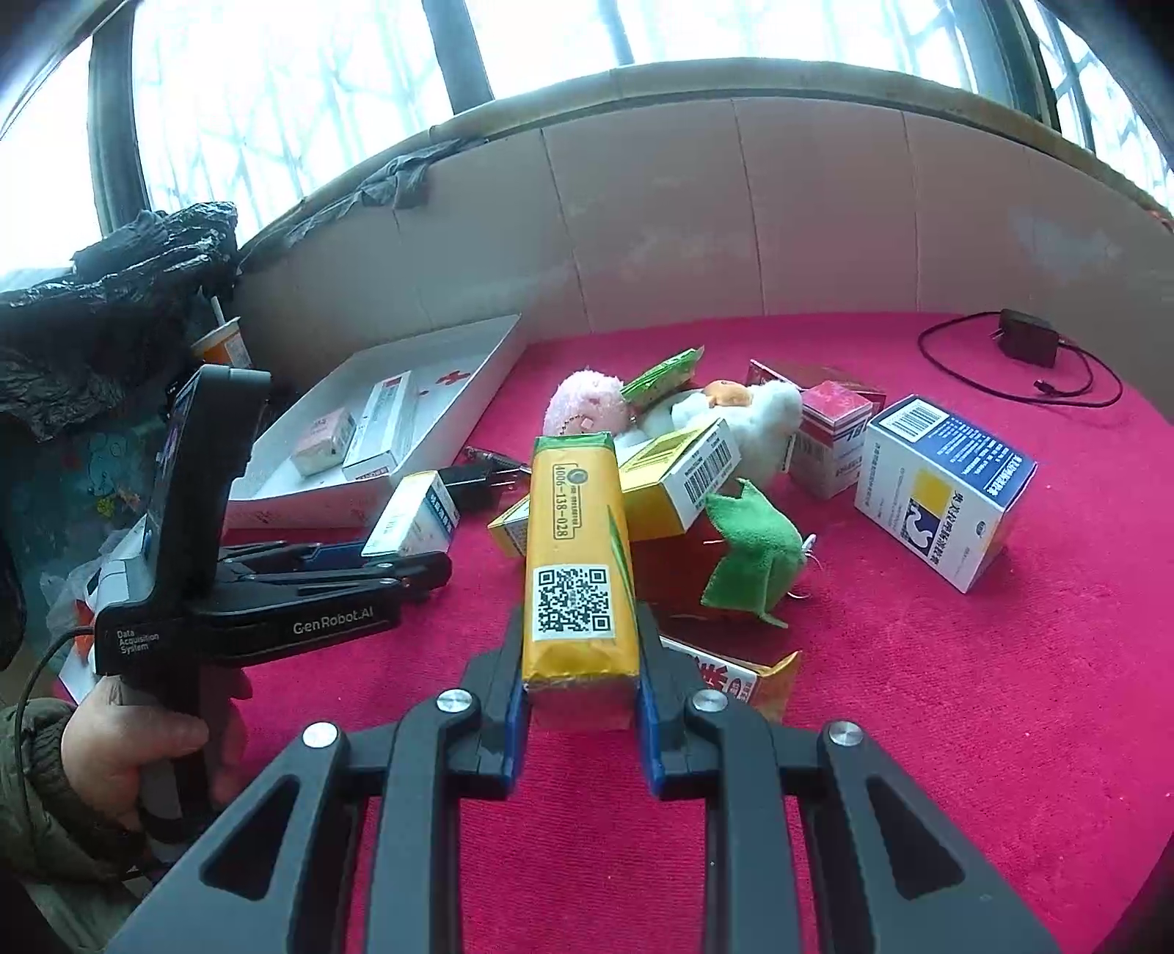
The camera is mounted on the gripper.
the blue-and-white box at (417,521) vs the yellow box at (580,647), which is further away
the blue-and-white box
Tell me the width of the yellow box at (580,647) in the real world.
approximately 23 millimeters
